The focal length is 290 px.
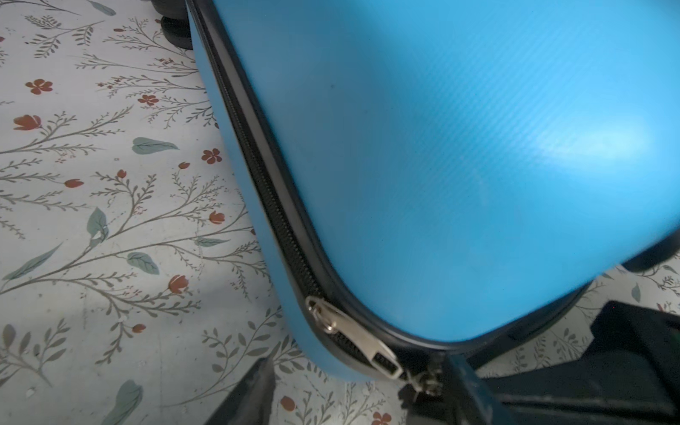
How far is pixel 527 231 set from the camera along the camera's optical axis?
0.059 m

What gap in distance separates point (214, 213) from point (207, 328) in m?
0.082

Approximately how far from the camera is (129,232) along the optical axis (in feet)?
0.686

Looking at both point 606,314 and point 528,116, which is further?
point 606,314

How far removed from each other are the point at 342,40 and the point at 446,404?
0.105m

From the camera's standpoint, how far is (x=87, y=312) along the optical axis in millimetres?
180

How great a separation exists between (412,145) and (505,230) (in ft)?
0.087

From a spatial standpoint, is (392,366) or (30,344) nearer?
(392,366)

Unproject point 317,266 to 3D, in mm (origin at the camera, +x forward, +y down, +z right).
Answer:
(107, 19, -8)

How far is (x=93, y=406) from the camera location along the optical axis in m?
0.159

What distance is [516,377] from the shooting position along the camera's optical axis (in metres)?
0.097

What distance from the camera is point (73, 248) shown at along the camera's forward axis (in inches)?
7.68

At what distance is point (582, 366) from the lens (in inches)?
3.69

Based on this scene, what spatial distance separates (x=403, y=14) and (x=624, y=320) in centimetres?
13.2

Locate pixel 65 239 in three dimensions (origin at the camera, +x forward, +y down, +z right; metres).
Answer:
(0.196, 0.016, -0.176)

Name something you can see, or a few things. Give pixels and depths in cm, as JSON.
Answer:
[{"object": "black zipper", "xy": [275, 209], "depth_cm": 12.4}]

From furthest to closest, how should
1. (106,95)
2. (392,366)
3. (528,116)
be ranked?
(106,95), (392,366), (528,116)

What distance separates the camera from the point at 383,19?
2.54 inches
